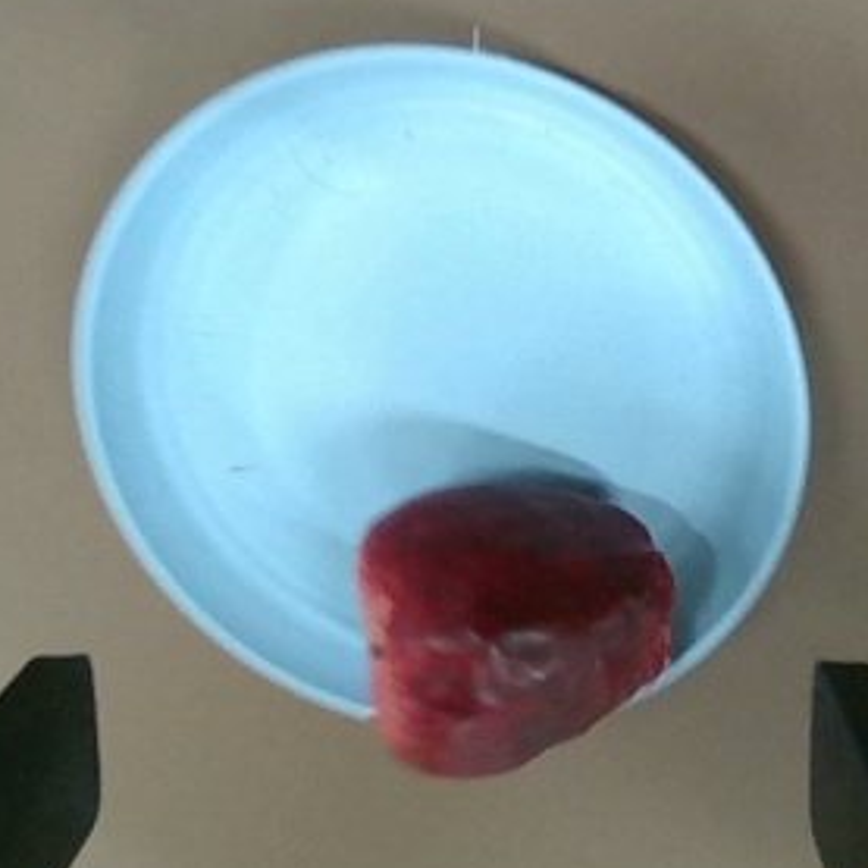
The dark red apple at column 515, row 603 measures 7.7 cm across.
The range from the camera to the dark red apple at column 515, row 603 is 30.3 cm.
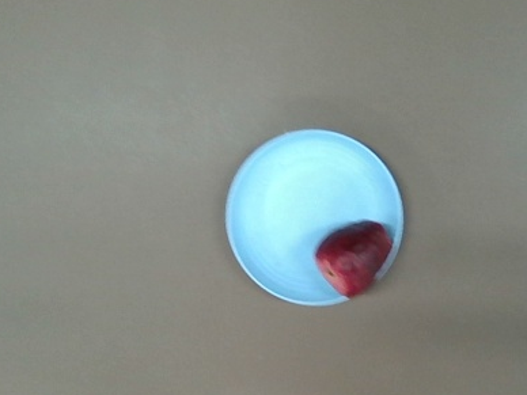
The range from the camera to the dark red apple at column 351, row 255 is 56.1 cm.
